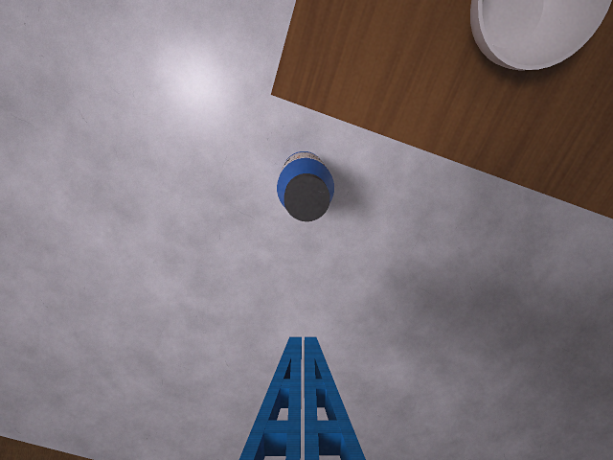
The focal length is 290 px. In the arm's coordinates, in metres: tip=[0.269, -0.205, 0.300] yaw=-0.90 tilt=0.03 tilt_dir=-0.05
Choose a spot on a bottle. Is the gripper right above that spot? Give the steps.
Bottle: pixel (305, 188)
Where the gripper would land: (299, 198)
Offset right in the image ≈ 0.003 m
Offset up in the image ≈ 0.032 m
Image right, in the arm's axes = (cos(yaw), sin(yaw)) = (cos(-0.90), sin(-0.90)) = (0.622, -0.783)
Image up, in the arm's axes = (-sin(yaw), cos(yaw)) = (0.783, 0.622)
Move = offset right × image right + offset up × image up = 0.003 × (0.622, -0.783) + 0.032 × (0.783, 0.622) = (0.027, 0.018) m
Goal = tip + move = (0.269, -0.205) + (0.027, 0.018) = (0.296, -0.187) m
Length of the move = √(0.027² + 0.018²) = 0.032 m
Lined up (within 0.02 m)? 0.032 ≥ 0.02, so no
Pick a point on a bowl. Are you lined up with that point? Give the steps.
Bowl: pixel (533, 30)
Where the gripper would land: (299, 198)
Offset right in the image ≈ 0.207 m
Offset up in the image ≈ 0.151 m
Image right, in the arm's axes = (cos(yaw), sin(yaw)) = (cos(-0.90), sin(-0.90)) = (0.622, -0.783)
Image up, in the arm's axes = (-sin(yaw), cos(yaw)) = (0.783, 0.622)
Move = offset right × image right + offset up × image up = 0.207 × (0.622, -0.783) + 0.151 × (0.783, 0.622) = (0.247, -0.068) m
Goal = tip + move = (0.269, -0.205) + (0.247, -0.068) = (0.516, -0.273) m
Length of the move = √(0.247² + (-0.068)²) = 0.256 m
Lined up (within 0.02 m)? 0.256 ≥ 0.02, so no
